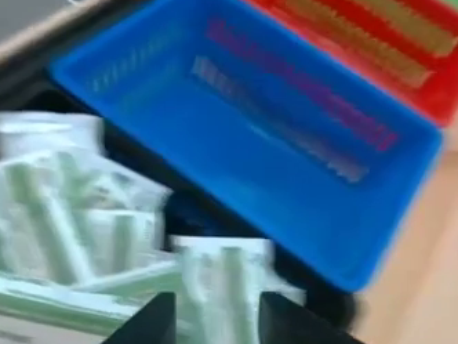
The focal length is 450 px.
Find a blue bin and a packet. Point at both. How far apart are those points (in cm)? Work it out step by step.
Blue bin: pixel (264, 120), depth ≈ 26.5 cm
Packet: pixel (31, 131), depth ≈ 17.0 cm
Offset across the image ≈ 11.1 cm
Depth offset = 26.5 - 17.0 = 9.5 cm
Straight-line distance = √(offset across the image² + depth offset²) = √(11.1² + 9.5²) = 14.6 cm
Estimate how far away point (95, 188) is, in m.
0.176
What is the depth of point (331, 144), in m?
0.248
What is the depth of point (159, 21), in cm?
22.3
